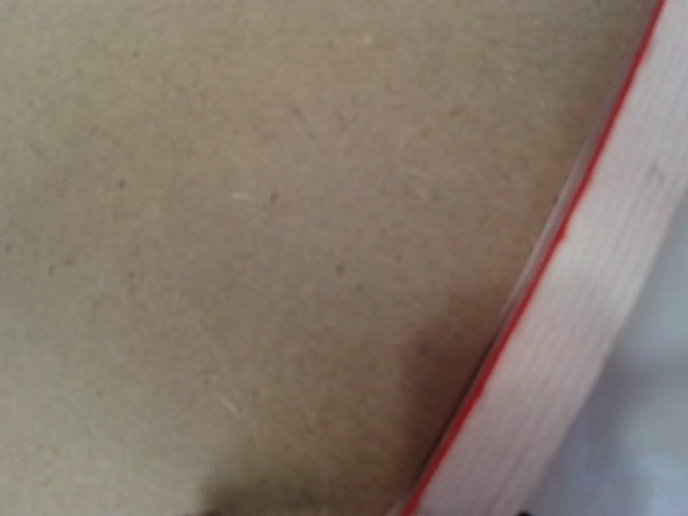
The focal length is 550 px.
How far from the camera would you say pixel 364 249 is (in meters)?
0.102

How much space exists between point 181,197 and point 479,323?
6.3 centimetres

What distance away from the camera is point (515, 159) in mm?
99

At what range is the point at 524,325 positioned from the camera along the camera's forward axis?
0.089 metres

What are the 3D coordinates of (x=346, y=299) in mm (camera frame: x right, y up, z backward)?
(2, -8, -103)

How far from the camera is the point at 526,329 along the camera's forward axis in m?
0.089

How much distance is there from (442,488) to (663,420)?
46 mm

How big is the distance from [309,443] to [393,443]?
16 mm

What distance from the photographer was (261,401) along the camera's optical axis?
0.104m

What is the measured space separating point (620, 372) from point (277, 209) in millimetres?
73

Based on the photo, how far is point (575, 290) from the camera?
0.288 feet

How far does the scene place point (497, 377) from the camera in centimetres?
8.9

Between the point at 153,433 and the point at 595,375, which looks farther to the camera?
the point at 153,433

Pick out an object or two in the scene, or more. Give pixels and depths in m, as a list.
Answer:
- board (238, 215): 0.106 m

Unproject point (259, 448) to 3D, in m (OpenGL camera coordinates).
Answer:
(-0.016, -0.037, -0.104)

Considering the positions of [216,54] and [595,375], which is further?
[216,54]

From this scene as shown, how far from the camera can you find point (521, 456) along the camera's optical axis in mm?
88
